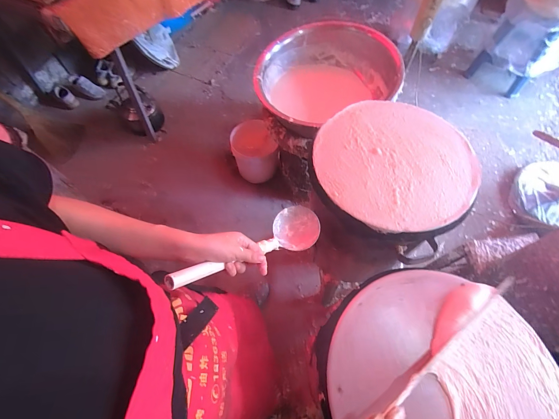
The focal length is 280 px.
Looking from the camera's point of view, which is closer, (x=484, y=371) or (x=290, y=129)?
(x=484, y=371)

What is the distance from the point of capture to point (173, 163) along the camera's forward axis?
1663 millimetres

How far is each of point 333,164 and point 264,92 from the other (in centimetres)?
48.7

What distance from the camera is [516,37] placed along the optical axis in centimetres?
167.5

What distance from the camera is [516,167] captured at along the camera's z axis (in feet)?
5.237

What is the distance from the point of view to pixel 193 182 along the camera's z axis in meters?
1.654

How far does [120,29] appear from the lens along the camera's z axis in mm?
1188

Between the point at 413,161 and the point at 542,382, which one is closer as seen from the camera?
the point at 542,382

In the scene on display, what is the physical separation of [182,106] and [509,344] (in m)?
1.926

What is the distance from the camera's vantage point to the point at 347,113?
2.387ft

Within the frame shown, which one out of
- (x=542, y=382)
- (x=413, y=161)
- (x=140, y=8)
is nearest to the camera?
(x=542, y=382)

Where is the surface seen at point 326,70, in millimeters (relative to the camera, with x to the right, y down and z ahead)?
(205, -599, 1191)

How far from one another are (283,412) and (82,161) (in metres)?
1.834

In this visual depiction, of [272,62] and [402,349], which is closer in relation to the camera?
[402,349]

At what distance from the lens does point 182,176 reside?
1657 millimetres

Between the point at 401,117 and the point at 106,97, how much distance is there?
6.269 feet

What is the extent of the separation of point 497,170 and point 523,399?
1.534 meters

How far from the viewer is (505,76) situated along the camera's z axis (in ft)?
5.974

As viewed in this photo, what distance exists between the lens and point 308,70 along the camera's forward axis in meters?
1.211

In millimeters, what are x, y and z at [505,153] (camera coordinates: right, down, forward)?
(1342, -332, 1637)

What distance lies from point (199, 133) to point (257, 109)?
401mm

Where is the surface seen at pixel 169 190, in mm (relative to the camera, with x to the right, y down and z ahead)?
(-662, -116, 1659)

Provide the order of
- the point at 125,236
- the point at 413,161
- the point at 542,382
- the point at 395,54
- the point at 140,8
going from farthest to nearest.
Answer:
the point at 140,8 → the point at 395,54 → the point at 413,161 → the point at 542,382 → the point at 125,236
